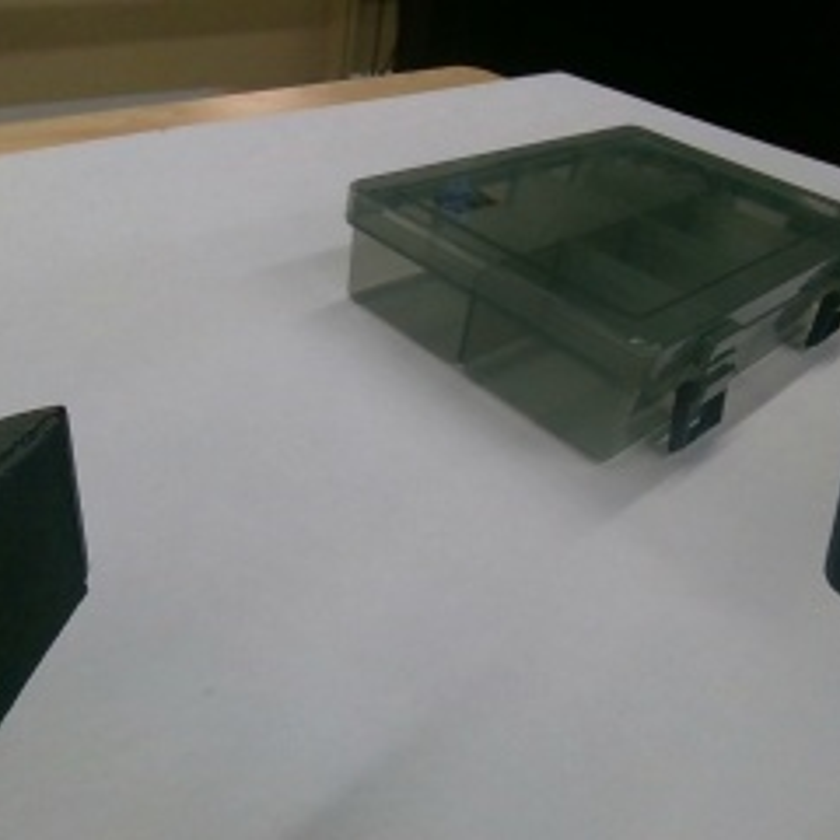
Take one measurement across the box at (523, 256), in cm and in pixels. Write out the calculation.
Actual size ~ 17.1 cm
Edges: (350, 191), (769, 350)
Size in the image = sqrt((769 - 350)**2 + (350 - 191)**2) = 448 px
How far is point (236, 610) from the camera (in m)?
0.182
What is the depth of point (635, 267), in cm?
25.9
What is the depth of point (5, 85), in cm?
140.2
